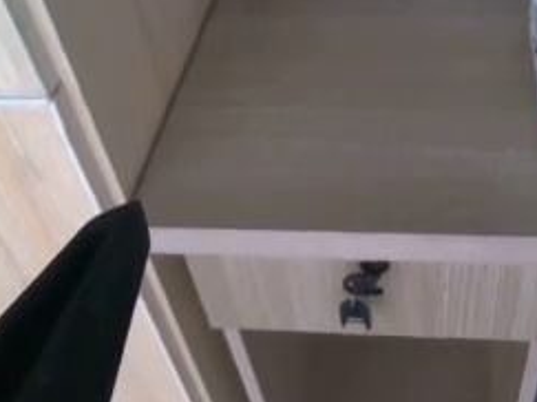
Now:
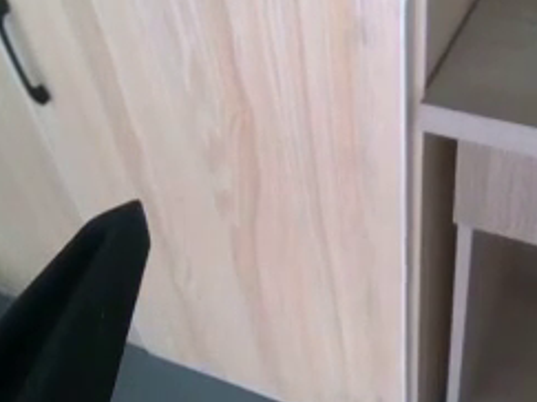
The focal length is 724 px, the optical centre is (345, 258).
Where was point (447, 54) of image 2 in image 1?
[151, 157]
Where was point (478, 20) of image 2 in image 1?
[181, 112]
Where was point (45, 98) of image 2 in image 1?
out of view
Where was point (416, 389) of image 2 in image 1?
out of view
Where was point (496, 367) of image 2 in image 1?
out of view
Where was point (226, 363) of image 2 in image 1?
out of view
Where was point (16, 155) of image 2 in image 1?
out of view
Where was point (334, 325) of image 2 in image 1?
out of view
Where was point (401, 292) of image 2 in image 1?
out of view
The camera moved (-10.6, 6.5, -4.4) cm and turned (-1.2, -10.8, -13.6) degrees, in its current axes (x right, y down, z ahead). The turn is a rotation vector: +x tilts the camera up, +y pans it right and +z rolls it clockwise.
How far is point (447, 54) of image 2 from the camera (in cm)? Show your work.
Same point in image 1: (151, 157)
Lens distortion: small
Corrected for the turn = (151, 157) rotated by (1.2, 10.8, 13.6) degrees = (320, 119)
Disparity in x = 320 - 447 = -127 px
Pixels from centre = 320 - 345 = -25 px
Depth = (focal length * move right - pixels from centre * move ahead) / disparity = (724 * (-10.6) - (-25) * (-4.4)) / (-127) = (-7674.4 - 110) / (-127) = -7784.4 / (-127) = 61.3 cm
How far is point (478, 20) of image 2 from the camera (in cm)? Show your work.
Same point in image 1: (181, 112)
Lens distortion: small
Corrected for the turn = (181, 112) rotated by (1.2, 10.8, 13.6) degrees = (358, 81)
Disparity in x = 358 - 478 = -120 px
Pixels from centre = 358 - 345 = 13 px
Depth = (focal length * move right - pixels from centre * move ahead) / disparity = (724 * (-10.6) - 13 * (-4.4)) / (-120) = (-7674.4 - (-57.2)) / (-120) = -7617.2 / (-120) = 63.5 cm
